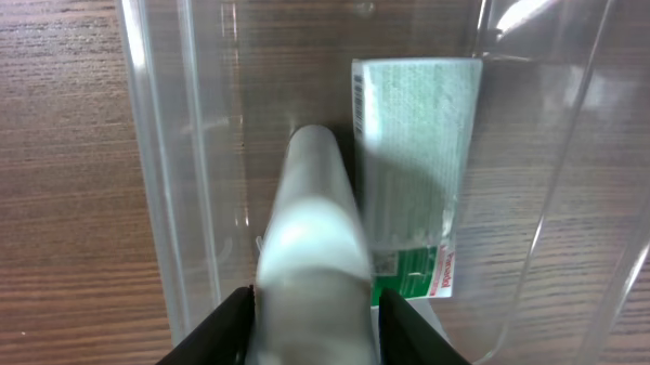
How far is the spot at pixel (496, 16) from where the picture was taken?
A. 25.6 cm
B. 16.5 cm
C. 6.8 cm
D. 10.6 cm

B

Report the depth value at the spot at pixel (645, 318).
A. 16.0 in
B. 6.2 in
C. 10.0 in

C

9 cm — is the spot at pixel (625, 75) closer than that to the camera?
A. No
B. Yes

A

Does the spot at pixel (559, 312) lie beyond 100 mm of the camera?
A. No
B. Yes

B

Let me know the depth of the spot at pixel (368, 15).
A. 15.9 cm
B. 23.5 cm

A

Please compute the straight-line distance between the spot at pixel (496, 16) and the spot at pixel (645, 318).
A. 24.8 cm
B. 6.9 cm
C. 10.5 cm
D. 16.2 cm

A

